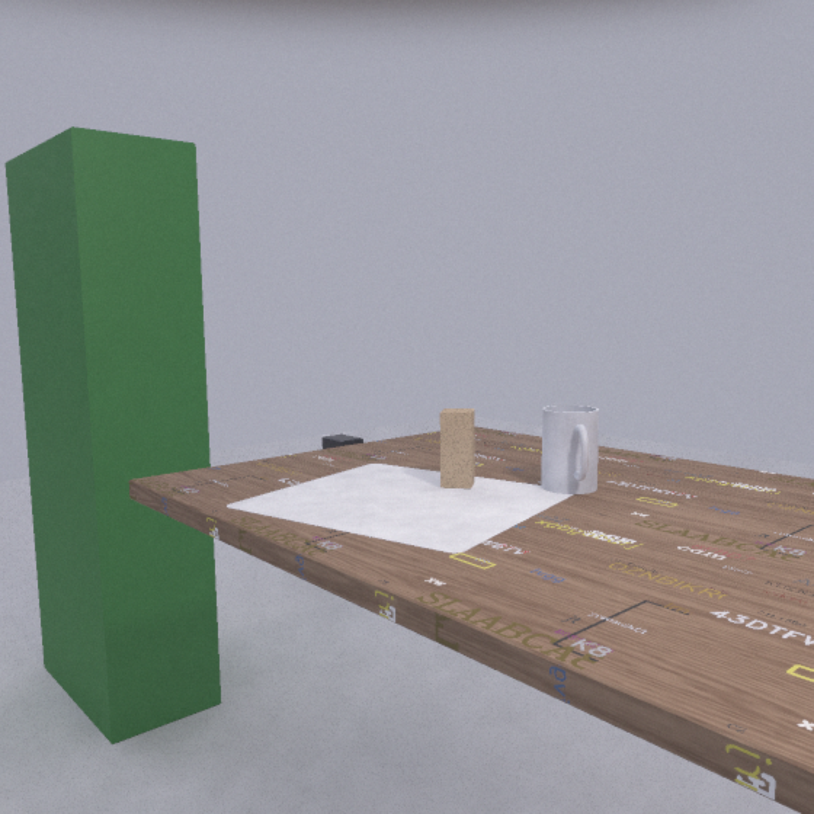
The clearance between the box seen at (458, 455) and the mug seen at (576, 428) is 0.093 m.
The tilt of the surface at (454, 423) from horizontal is 90°.
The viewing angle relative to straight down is 82°.
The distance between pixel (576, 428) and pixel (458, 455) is 0.163 m.
